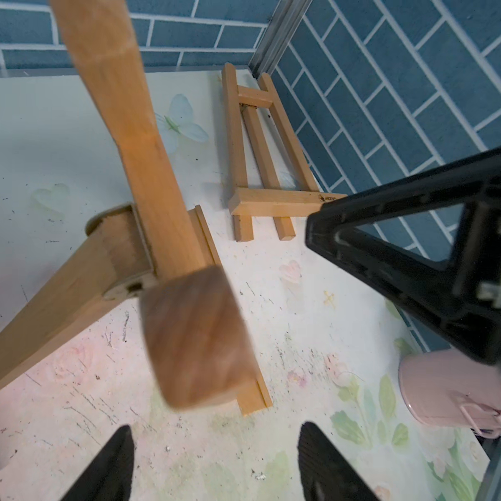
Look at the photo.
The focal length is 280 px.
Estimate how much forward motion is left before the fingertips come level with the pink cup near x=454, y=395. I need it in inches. 7.2
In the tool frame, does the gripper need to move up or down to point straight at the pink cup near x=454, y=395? down
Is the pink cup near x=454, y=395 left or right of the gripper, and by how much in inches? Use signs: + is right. 11.7
